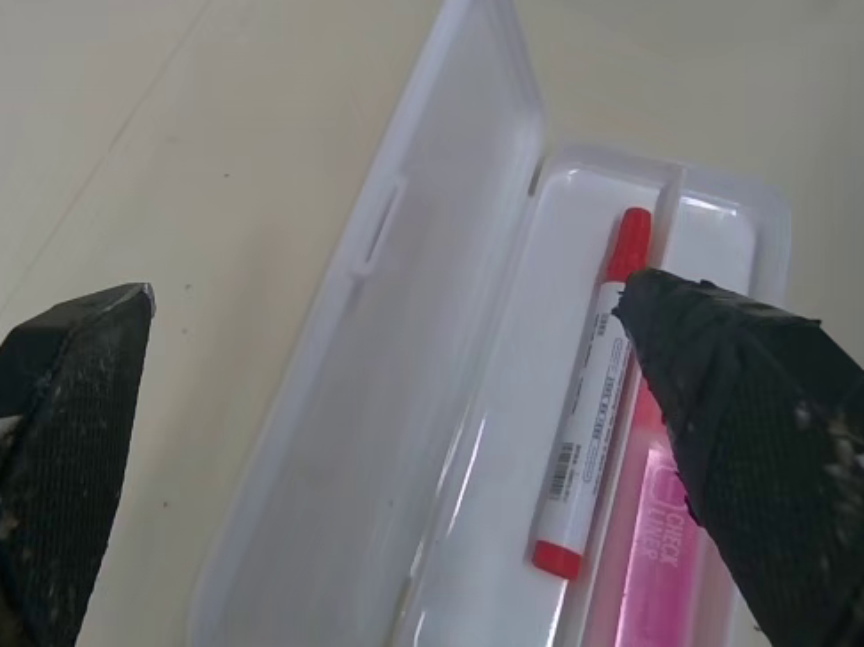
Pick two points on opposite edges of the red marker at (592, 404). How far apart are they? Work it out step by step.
Real size ≈ 12.5 cm
Edges: (551, 573), (640, 208)
Size in pixels = √((640 - 551)² + (573 - 208)²) = 376 px
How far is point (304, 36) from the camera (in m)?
0.318
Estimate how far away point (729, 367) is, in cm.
7.7
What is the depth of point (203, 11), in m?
0.334
